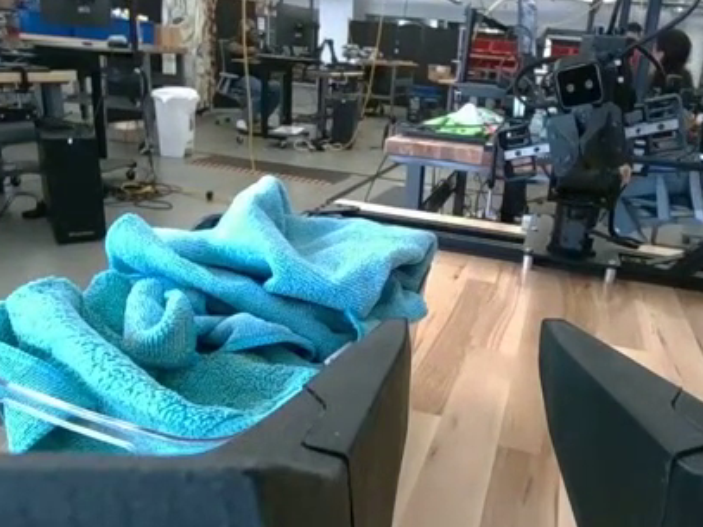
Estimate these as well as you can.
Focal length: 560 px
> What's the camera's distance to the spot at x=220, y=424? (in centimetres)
22.8 cm.
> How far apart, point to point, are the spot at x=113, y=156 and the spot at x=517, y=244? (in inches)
202.0 in.
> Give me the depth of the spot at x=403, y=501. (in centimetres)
33.3 cm.
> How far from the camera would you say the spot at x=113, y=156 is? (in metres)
5.260 m.
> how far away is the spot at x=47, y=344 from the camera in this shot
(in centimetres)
27.0 cm.
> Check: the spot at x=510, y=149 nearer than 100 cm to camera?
Yes.
